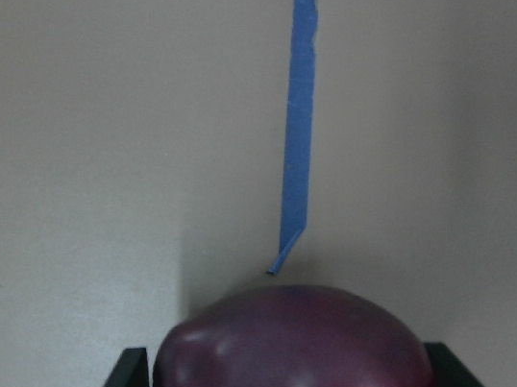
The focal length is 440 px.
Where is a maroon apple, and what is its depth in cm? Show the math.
Location: (296, 354)
Edge pixels: (158, 354), (426, 354)
Apparent size = 426 - 158 = 268 px
Physical size ≈ 8.3 cm
Depth = focal length × physical size / apparent size = 440 × 8.3 / 268 = 13.6 cm
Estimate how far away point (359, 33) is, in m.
0.172
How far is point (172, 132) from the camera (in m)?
0.174
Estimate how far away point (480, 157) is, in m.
0.168
